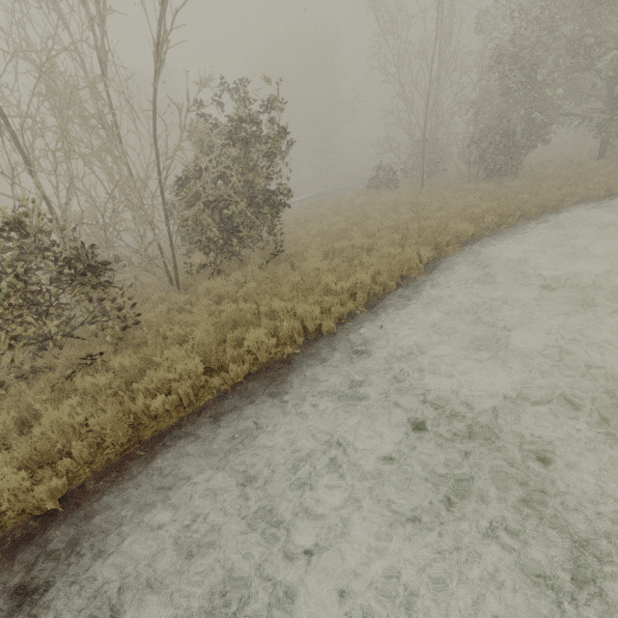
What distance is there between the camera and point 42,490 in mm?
3764

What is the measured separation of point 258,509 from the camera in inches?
142

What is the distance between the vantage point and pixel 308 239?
11.5 metres

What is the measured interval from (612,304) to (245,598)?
8.15 meters

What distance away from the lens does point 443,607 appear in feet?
8.96

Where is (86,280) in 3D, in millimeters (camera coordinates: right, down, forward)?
(-4513, -578, 6266)

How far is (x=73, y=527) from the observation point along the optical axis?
3.64 metres

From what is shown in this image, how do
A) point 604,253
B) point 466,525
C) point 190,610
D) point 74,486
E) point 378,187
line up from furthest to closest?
point 378,187 → point 604,253 → point 74,486 → point 466,525 → point 190,610

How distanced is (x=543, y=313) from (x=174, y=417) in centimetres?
731

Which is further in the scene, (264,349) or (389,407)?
(264,349)

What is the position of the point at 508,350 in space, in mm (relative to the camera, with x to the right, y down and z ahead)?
(3544, 729, 5492)

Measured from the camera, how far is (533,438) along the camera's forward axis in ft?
13.2

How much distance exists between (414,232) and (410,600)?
10.8 m

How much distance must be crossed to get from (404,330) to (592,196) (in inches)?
481

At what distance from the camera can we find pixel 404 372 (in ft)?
17.4

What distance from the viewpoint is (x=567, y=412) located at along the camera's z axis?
4.29 meters

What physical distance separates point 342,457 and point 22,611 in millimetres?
3548

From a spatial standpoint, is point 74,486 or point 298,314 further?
point 298,314

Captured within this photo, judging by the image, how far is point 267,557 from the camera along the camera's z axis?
10.4 feet

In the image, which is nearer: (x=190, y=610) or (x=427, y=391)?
(x=190, y=610)

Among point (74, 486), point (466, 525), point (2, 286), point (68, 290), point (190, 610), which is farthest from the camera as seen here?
point (68, 290)
